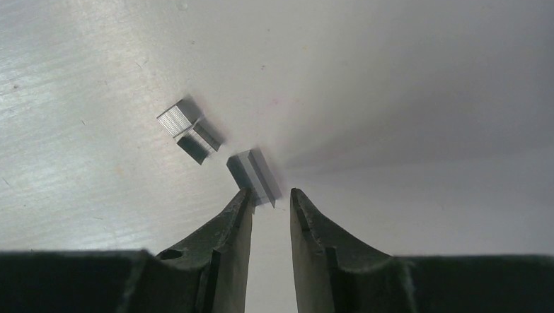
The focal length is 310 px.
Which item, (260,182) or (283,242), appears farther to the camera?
(283,242)

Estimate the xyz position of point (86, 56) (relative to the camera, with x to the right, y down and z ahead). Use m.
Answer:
(-0.088, -0.046, 0.139)

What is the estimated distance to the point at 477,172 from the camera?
0.155 metres

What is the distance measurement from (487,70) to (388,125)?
0.047 meters

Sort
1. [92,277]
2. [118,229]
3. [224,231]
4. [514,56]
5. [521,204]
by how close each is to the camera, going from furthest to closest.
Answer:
[118,229] > [521,204] > [514,56] > [224,231] > [92,277]

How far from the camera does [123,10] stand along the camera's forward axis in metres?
0.129

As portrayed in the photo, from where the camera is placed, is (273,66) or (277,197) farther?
(277,197)

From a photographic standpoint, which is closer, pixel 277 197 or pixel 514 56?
pixel 514 56

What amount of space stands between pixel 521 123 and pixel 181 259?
160 millimetres

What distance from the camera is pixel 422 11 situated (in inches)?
4.85

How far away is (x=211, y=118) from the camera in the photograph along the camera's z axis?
0.150 metres

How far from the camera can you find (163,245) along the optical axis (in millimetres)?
192

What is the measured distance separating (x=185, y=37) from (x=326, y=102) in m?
0.070

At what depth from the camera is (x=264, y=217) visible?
17.6 centimetres

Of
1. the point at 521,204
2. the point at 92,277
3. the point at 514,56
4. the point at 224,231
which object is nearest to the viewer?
the point at 92,277

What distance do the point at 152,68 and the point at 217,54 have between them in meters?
0.032

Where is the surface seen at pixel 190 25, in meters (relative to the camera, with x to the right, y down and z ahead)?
(-0.037, -0.057, 0.130)

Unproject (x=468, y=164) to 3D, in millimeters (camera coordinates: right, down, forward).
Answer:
(97, 4, 153)

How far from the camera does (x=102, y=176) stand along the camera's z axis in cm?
17.0

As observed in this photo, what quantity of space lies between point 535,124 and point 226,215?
5.80 inches

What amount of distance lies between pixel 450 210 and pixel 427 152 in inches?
1.59

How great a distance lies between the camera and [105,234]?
0.190 m

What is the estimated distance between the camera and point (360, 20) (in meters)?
0.126
